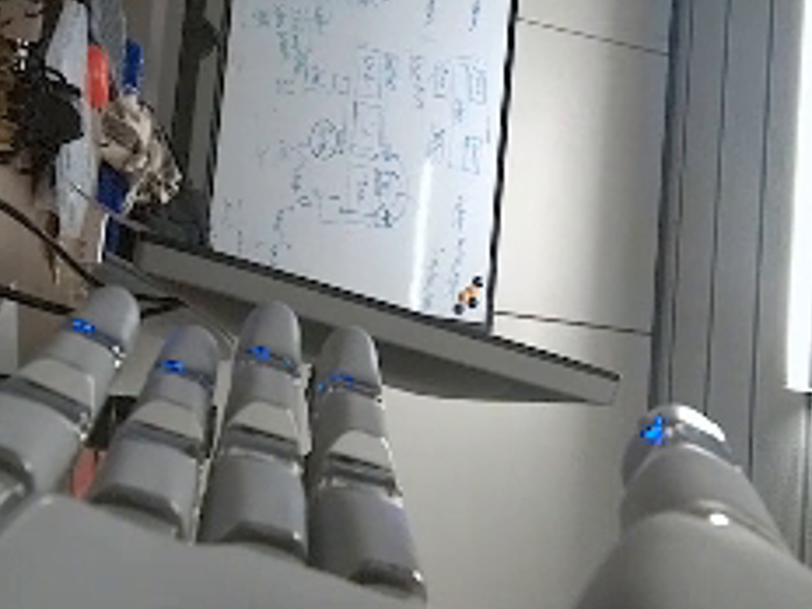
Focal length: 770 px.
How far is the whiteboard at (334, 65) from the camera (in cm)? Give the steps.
True size ~ 74.7 cm
Endpoints: (228, 54), (506, 84)
Apparent size = sqrt((506 - 228)**2 + (84 - 54)**2) = 280 px
Distance from the camera = focal length * true size / apparent size = 770 * 74.7 / 280 = 205.4 cm
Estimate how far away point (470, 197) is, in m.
2.100
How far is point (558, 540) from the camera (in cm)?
237.8
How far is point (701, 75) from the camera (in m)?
2.381
